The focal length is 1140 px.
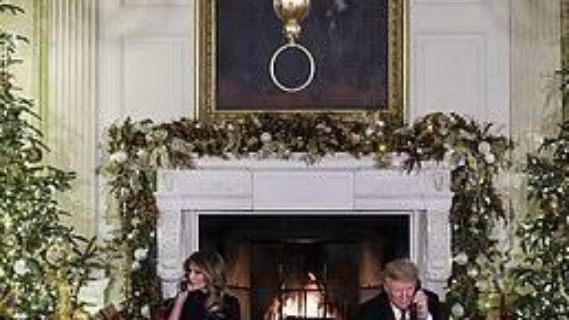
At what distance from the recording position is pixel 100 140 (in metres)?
8.69

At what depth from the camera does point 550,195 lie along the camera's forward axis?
7086mm

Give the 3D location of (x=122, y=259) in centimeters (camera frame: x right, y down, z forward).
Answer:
(-120, 73, 844)

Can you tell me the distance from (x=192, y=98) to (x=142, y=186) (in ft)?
2.67

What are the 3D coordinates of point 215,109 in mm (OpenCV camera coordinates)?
(-521, -381, 8545)

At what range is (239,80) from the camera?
8.55m

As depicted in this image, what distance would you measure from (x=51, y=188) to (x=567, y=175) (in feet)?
11.7

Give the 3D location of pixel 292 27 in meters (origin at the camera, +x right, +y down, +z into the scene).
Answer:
(0.03, -0.53, 4.52)

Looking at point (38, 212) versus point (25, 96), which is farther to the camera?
point (25, 96)

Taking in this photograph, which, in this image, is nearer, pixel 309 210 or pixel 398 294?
pixel 398 294

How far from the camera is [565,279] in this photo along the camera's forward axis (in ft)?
22.5

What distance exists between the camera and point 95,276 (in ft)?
27.6

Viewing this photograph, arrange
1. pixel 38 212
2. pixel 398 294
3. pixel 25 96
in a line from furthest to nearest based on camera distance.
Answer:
pixel 25 96 → pixel 38 212 → pixel 398 294

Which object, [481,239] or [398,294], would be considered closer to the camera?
[398,294]

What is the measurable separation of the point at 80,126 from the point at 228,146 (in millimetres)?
1231

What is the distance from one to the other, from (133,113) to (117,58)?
0.45m

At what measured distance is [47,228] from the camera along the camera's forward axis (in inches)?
289

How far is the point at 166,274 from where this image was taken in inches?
320

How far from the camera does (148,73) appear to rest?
868 centimetres

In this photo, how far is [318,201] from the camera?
8140mm

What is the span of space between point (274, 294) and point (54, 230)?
166cm

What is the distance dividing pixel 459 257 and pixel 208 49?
7.93 feet

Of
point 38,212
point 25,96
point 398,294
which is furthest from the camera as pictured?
point 25,96
